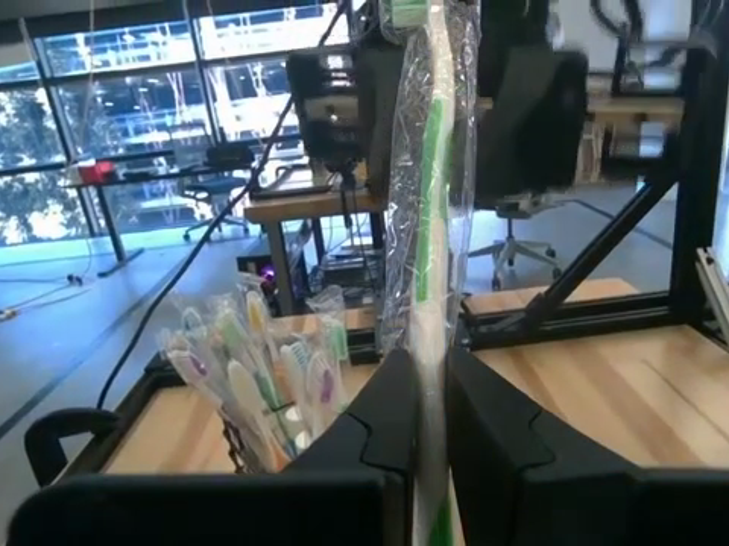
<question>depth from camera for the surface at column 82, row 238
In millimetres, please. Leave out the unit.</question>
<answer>4625</answer>
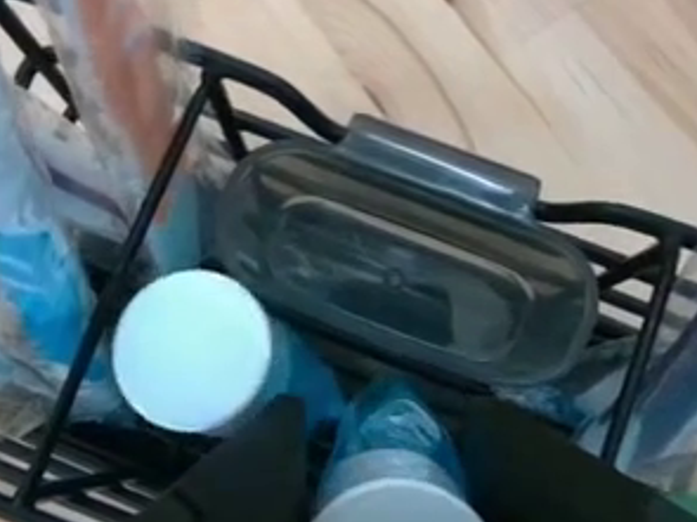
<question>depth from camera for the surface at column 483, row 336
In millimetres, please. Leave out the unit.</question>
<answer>117</answer>
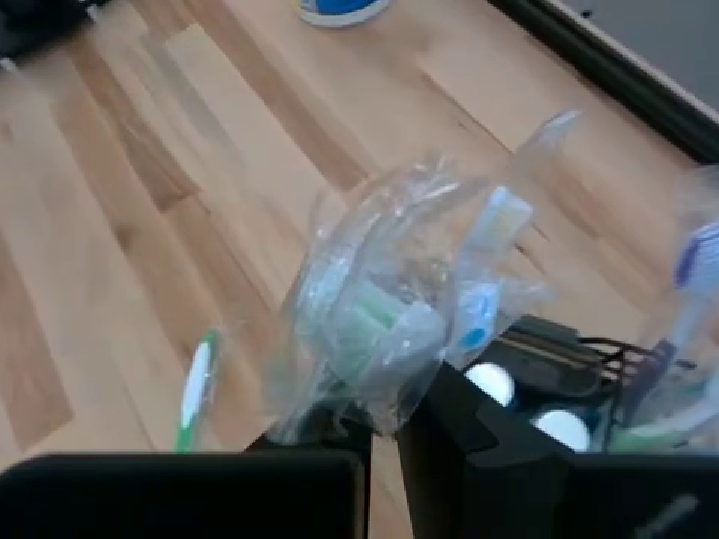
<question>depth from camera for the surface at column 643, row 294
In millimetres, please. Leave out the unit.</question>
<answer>342</answer>
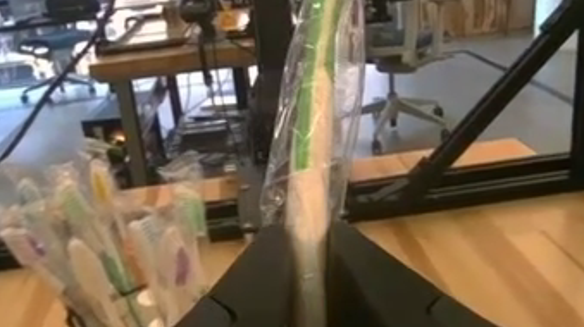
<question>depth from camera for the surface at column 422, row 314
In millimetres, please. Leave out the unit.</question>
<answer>71</answer>
